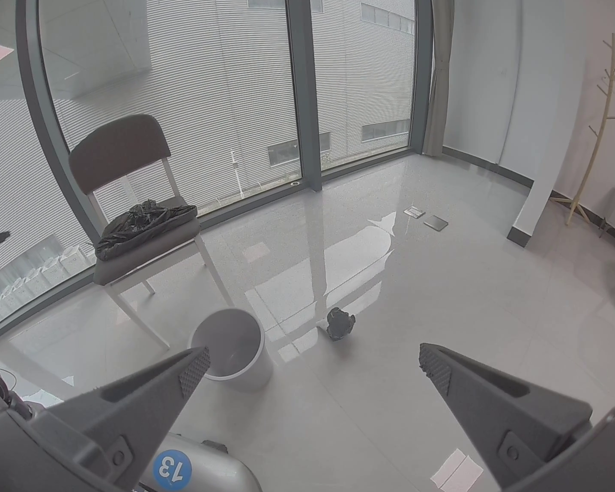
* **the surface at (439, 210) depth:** 138.7 centimeters
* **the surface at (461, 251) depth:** 107.4 centimeters
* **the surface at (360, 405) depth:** 60.6 centimeters
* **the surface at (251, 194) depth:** 156.4 centimeters
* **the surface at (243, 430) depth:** 56.7 centimeters
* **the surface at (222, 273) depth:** 110.1 centimeters
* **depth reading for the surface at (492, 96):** 150.8 centimeters
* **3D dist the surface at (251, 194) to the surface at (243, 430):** 139.7 centimeters
